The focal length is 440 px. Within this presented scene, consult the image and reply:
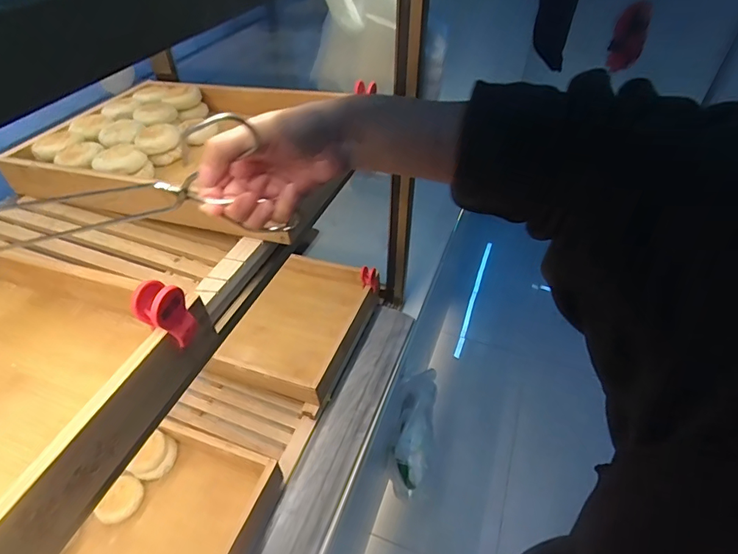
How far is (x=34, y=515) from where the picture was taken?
0.866 feet

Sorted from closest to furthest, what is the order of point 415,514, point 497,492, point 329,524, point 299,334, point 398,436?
point 329,524
point 299,334
point 398,436
point 415,514
point 497,492

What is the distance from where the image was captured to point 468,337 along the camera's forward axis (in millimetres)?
1710

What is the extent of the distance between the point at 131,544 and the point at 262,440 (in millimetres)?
219

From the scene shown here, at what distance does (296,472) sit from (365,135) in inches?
22.29

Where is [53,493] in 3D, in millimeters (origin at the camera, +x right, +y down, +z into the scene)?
(-196, 134, 273)

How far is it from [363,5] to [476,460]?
137.6cm

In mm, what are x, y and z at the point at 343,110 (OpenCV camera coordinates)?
(-17, -115, 303)

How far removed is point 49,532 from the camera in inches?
10.67

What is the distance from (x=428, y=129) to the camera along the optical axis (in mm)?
336

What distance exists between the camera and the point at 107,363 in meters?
0.368

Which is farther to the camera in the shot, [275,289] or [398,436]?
[398,436]

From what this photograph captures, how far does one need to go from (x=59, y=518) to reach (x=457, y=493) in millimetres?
1347

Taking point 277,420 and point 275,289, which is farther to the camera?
point 275,289

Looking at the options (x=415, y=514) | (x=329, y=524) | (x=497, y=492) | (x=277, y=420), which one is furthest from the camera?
(x=497, y=492)

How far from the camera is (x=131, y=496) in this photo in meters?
0.626

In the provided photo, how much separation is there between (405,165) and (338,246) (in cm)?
77.4

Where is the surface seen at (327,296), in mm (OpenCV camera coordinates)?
(-87, 41, 909)

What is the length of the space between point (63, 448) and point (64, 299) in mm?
199

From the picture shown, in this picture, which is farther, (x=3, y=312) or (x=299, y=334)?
(x=299, y=334)

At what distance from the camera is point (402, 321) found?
91.5 centimetres

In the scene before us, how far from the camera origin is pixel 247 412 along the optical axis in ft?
2.519

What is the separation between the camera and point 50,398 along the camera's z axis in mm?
350
